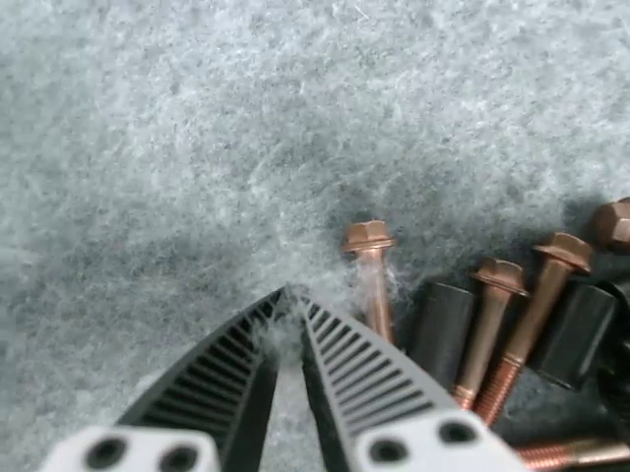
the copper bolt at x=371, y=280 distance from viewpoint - 15.8 cm.
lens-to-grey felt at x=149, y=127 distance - 16.9 cm.
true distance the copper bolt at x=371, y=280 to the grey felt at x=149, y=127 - 10.2 cm.
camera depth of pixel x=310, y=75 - 17.0 cm.
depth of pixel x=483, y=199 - 16.1 cm.
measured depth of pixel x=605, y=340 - 14.5 cm.
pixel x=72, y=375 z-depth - 15.9 cm.
